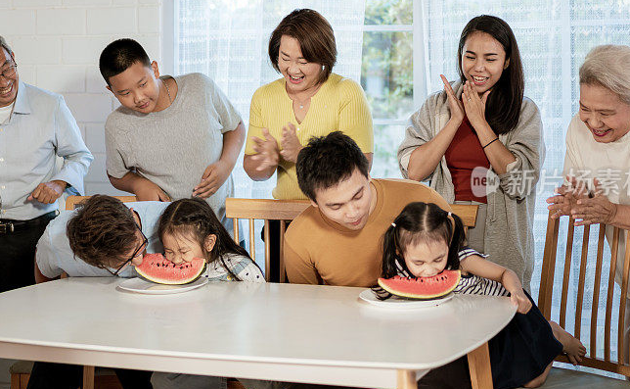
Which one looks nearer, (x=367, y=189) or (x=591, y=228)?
(x=367, y=189)

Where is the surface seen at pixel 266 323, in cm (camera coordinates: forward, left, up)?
(200, 12, -32)

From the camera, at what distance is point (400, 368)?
167 centimetres

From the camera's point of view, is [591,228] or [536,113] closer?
[536,113]

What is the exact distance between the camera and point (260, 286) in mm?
2445

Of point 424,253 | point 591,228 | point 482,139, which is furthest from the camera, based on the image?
point 591,228

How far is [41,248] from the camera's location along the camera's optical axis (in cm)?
272

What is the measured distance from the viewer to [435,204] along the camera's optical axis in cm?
235

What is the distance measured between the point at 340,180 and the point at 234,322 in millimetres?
500

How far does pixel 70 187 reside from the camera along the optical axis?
319 cm

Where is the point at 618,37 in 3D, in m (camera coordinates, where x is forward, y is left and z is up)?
(3.40, -1.28, 0.66)

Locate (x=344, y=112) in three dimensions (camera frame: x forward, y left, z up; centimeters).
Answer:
(281, -10, 29)

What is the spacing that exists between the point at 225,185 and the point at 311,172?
954mm

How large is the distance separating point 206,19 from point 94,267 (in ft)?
5.23

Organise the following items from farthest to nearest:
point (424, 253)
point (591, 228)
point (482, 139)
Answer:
point (591, 228), point (482, 139), point (424, 253)

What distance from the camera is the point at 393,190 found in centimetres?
249

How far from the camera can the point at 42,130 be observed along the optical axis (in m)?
3.19

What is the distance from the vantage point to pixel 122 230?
243 cm

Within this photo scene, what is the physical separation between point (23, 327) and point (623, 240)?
1820mm

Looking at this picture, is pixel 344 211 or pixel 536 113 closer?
pixel 344 211

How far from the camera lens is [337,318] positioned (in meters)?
2.03

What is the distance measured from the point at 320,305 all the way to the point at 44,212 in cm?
152

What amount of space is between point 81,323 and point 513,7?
232 cm
